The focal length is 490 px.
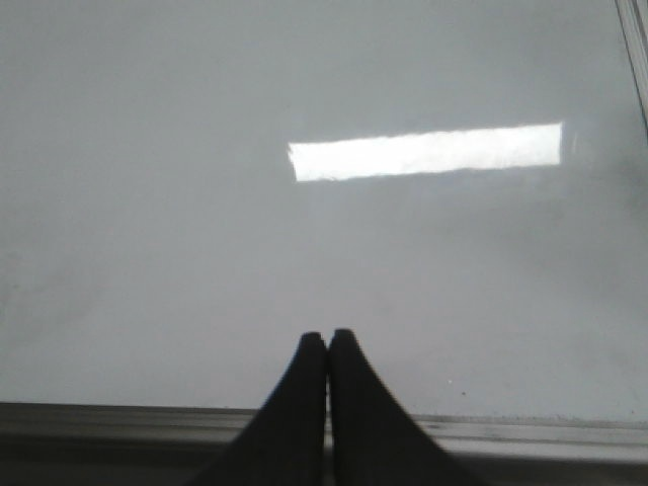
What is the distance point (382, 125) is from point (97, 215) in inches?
7.56

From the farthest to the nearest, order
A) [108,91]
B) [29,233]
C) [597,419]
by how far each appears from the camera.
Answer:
[108,91] → [29,233] → [597,419]

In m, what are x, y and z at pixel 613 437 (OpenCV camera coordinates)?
(0.137, 0.099, 0.241)

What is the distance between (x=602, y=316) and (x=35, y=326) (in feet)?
1.064

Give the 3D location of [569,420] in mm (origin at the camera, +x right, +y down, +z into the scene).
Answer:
(119, 93, 248)

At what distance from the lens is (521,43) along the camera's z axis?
1.044ft

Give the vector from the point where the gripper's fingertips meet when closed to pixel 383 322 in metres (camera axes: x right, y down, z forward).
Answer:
(0.030, 0.018, 0.159)

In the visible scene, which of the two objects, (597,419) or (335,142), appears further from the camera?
(335,142)

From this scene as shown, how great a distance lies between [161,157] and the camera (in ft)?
1.082

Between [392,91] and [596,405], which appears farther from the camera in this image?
[392,91]

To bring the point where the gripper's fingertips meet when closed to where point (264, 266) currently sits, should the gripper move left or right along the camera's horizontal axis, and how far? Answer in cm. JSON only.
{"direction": "left", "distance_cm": 3.9}

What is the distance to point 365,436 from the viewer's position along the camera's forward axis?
0.072 m

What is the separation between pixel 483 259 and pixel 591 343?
6.8cm

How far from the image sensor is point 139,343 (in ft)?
0.958

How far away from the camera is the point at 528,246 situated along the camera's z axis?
27.8cm

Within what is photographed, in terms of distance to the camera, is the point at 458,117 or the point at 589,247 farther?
the point at 458,117

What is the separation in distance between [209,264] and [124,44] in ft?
0.608

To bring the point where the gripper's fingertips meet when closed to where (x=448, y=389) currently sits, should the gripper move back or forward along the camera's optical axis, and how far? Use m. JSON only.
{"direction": "forward", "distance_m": 0.143}

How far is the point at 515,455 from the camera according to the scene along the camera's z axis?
24.2cm

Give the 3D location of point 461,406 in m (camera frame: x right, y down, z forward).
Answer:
(0.068, 0.090, 0.257)

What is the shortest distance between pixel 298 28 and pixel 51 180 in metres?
0.197

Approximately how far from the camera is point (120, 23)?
371mm

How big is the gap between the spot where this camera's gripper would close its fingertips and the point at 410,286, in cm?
16.9

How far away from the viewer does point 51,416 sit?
283 millimetres

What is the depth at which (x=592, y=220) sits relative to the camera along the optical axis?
0.910 feet

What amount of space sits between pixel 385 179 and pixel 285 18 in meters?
0.144

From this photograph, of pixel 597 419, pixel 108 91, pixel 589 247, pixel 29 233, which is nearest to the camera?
pixel 597 419
